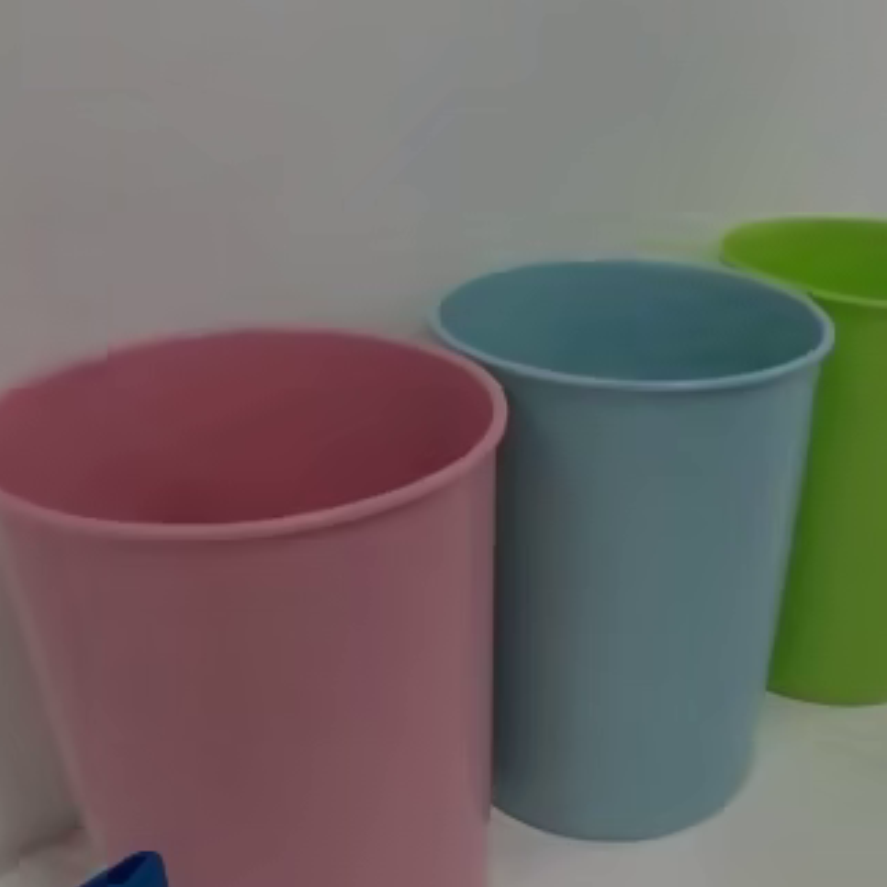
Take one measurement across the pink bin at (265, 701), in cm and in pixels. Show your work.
Real size ≈ 14.4 cm
Opposite edges: (63, 751), (488, 615)
Size in the image = √((488 - 63)² + (751 - 615)²) = 446 px
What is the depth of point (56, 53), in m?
0.352
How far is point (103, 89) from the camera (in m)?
0.366
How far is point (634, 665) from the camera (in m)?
0.444
